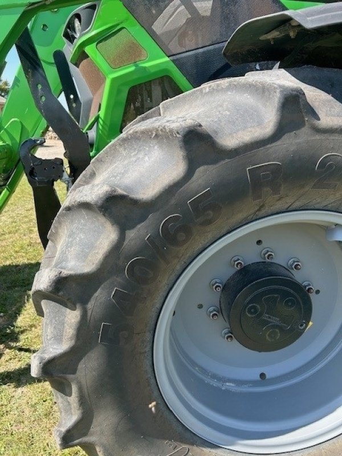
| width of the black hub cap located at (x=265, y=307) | 0.3 m. |
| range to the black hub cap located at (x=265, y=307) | 2.1 m. |
